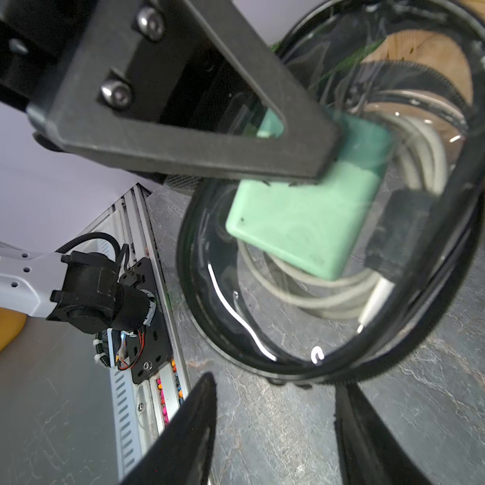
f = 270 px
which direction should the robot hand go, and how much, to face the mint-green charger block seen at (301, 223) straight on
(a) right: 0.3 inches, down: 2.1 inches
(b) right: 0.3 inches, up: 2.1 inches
b
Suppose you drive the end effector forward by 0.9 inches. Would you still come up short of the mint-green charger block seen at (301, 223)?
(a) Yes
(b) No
b
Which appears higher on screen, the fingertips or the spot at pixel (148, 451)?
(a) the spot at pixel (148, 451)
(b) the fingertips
b
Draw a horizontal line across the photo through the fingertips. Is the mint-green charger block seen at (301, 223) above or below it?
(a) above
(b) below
a
